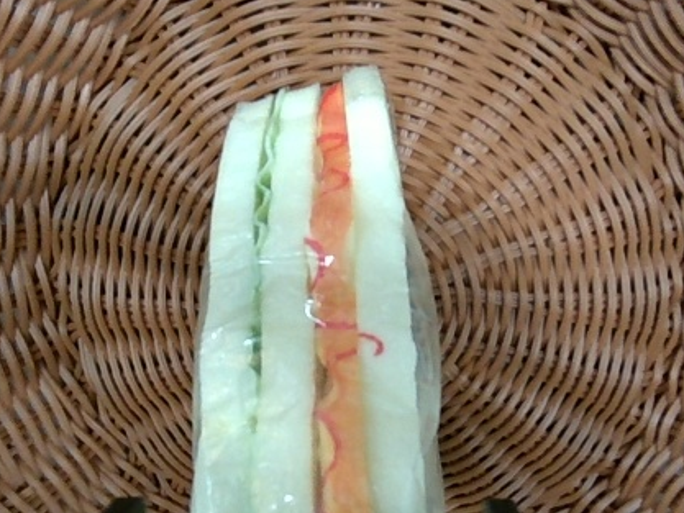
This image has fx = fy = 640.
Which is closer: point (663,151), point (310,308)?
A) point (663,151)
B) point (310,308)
B)
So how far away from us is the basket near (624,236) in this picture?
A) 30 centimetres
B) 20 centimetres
B)
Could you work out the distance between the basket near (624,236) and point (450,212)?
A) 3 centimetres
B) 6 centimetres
B)
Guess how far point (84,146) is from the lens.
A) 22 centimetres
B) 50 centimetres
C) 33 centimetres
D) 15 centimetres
A)
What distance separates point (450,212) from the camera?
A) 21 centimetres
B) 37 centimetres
A)
